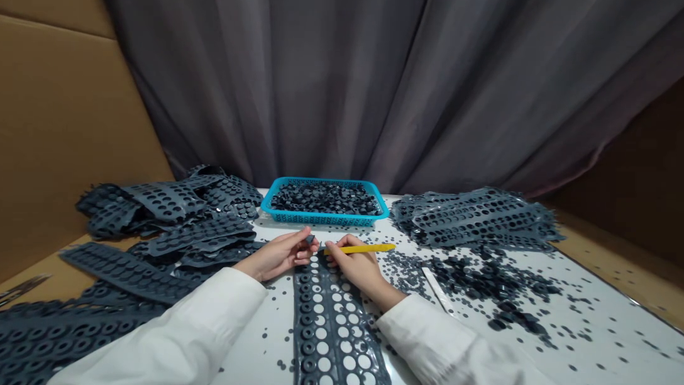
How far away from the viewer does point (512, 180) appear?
25.35 inches

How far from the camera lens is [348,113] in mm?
436

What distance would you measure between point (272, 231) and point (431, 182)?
48.9cm

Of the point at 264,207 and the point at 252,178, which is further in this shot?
the point at 252,178

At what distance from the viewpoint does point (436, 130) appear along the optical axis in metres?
0.506

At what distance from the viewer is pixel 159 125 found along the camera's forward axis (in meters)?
0.424

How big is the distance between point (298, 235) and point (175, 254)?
0.804ft

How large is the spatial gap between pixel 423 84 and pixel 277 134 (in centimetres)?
33.6

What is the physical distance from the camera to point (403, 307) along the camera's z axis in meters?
0.255

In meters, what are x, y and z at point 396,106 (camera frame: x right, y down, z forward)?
(0.106, -0.233, 0.425)

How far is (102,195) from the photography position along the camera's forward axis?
1.083 ft

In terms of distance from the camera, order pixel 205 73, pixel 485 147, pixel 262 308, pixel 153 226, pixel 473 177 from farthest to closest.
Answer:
pixel 473 177, pixel 485 147, pixel 205 73, pixel 153 226, pixel 262 308

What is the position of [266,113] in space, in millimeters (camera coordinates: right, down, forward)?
(-169, -234, 414)

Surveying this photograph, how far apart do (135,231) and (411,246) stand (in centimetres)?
55.9

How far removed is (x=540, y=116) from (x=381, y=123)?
0.343 metres

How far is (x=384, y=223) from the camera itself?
1.628 ft

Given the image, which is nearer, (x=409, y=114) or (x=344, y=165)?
(x=409, y=114)

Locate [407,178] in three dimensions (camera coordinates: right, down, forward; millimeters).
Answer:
(182, -56, 605)

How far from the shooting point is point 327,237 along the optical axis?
421mm

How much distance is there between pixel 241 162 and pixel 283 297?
17.73 inches

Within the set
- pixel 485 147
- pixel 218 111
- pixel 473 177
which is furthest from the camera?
pixel 473 177

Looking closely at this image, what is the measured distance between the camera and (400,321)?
0.243 meters
